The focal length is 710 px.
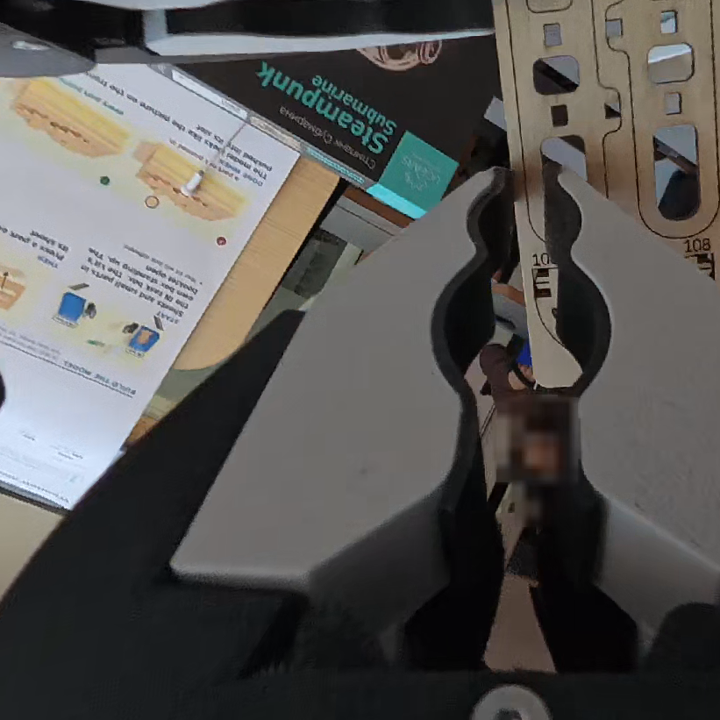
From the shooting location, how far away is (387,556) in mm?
73

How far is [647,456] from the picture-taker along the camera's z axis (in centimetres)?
7.2

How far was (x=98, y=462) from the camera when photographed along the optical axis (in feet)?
2.182

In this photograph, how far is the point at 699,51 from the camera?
120 mm

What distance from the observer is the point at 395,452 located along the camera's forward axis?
0.079 metres

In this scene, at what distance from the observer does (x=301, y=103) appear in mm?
424

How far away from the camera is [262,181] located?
1.773ft

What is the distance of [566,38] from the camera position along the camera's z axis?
5.02 inches

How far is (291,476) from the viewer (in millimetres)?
80
